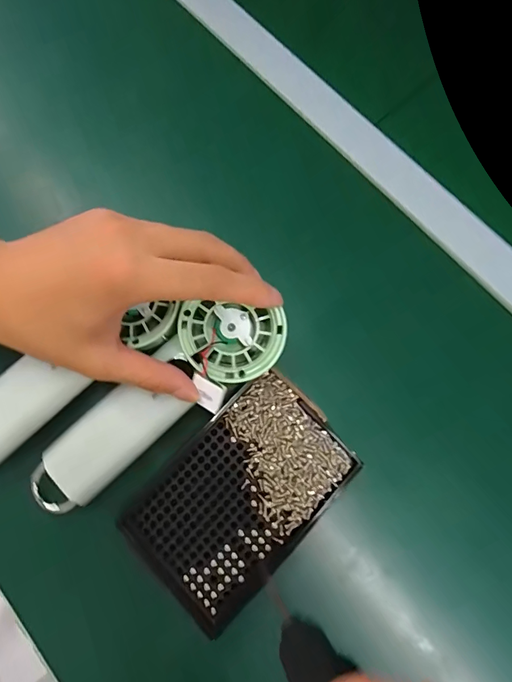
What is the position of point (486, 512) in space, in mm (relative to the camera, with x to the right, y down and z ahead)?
(244, 182, 485)

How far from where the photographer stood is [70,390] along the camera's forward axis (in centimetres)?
23.5

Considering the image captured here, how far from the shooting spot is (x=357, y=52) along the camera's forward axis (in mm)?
880

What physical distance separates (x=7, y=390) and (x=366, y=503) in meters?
0.45

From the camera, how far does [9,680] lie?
297mm

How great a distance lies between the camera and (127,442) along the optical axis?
0.780ft

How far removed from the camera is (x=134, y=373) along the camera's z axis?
0.667ft

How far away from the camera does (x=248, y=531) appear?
0.26 m

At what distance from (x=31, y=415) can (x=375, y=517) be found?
1.442ft

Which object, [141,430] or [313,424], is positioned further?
[313,424]

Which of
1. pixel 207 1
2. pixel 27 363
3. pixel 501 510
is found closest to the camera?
pixel 27 363

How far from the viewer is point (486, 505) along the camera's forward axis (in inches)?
19.23

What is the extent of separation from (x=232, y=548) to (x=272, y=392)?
100 millimetres

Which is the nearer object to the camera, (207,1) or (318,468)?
(318,468)

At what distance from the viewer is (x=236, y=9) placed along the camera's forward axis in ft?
1.42

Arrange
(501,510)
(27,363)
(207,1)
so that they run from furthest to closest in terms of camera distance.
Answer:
(501,510) > (207,1) > (27,363)

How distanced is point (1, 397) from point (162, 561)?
14.4 centimetres

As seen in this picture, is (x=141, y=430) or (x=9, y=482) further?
(x=9, y=482)

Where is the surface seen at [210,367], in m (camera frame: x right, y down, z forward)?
(-0.030, 0.015, 0.228)

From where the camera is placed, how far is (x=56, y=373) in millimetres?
226

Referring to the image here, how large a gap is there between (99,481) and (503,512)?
1.446ft

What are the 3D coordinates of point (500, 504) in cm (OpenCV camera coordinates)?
(25.7, 17.2, 48.3)

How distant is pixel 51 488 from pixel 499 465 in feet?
1.57
